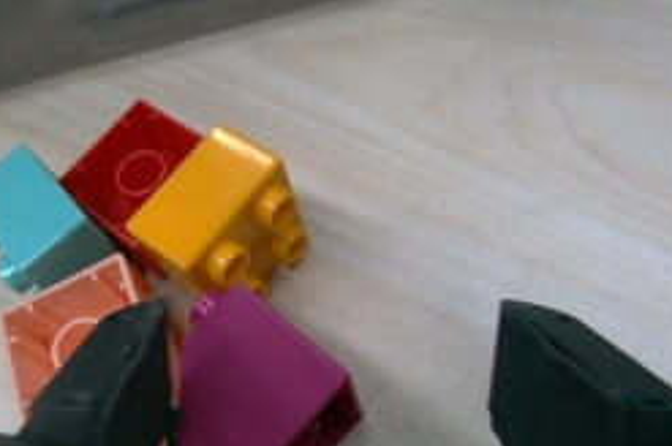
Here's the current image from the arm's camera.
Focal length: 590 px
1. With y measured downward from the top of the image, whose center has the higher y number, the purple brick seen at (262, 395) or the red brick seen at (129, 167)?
the purple brick
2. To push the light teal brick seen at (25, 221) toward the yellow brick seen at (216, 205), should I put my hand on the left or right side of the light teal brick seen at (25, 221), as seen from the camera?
left
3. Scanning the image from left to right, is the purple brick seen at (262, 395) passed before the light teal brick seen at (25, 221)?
no
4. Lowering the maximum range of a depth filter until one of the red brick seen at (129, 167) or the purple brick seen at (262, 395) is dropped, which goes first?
the red brick
